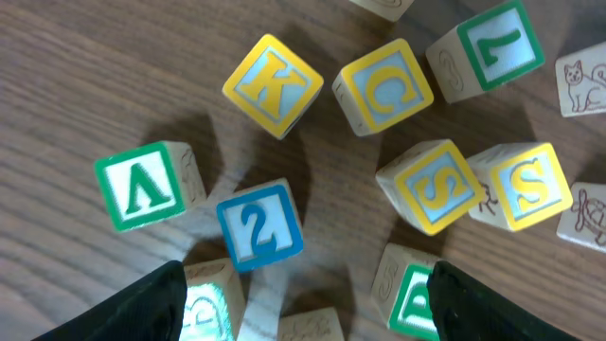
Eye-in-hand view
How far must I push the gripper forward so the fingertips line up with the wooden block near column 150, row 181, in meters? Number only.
0.036
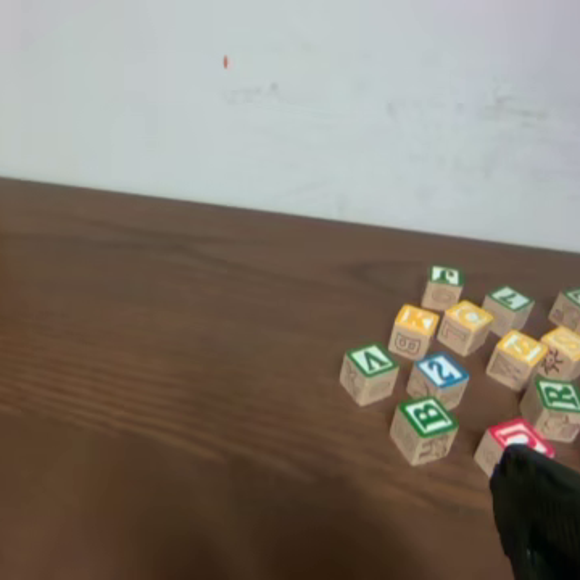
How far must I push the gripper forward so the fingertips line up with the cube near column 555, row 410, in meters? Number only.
0.209
